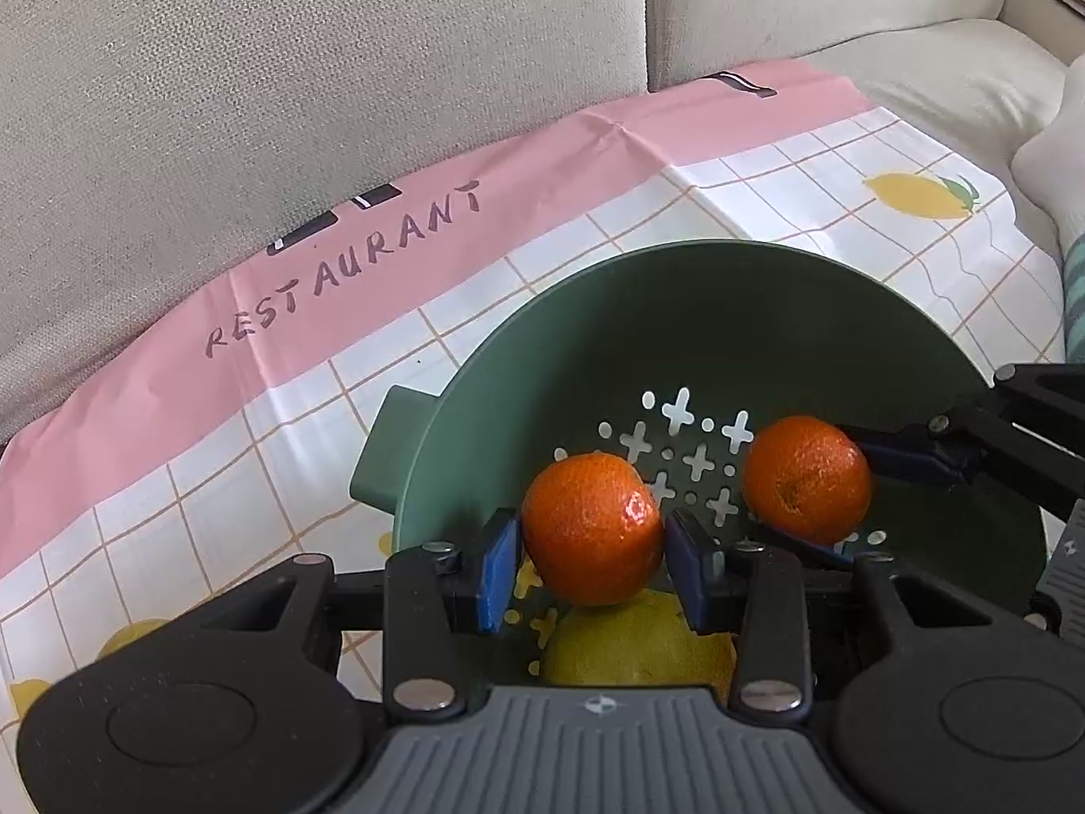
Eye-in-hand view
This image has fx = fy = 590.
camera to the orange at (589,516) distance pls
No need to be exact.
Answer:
5 inches.
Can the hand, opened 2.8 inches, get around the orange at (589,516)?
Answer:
Yes
